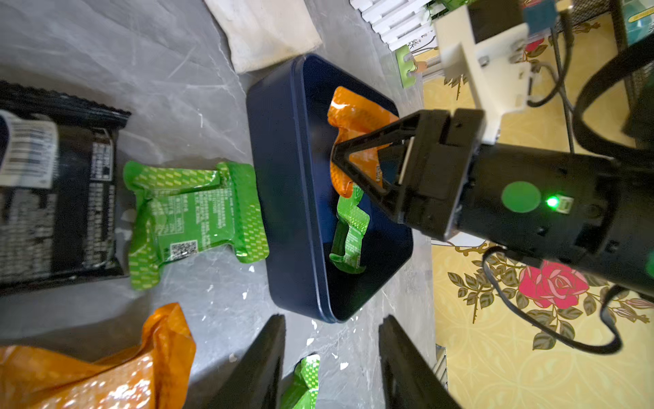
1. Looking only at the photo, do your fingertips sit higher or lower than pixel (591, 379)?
Higher.
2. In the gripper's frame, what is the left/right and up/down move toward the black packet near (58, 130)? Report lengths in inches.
Left: 4.3 in and up: 2.7 in.
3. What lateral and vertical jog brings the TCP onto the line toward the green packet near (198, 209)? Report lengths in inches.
Left: 3.0 in and up: 0.9 in.
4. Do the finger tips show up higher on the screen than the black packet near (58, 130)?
No.
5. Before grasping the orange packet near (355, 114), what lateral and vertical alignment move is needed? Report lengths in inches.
Right: 0.9 in and up: 2.4 in.
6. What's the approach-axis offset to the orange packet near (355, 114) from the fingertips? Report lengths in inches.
About 5.6 in.
